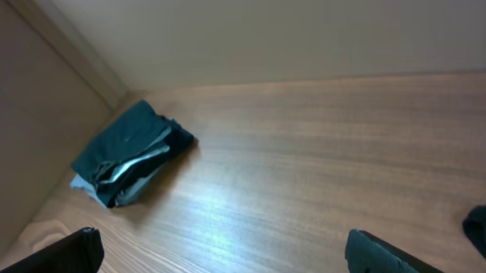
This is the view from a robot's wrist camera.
How far away from the viewer does the dark fabric at column 475, row 224 sit? [inches] Say it as you would aloud.
=> fourteen inches
How much left-right adjustment before the fingers are lined up with the dark fabric at column 475, row 224? [inches] Say it as you would aloud.
=> right by thirteen inches
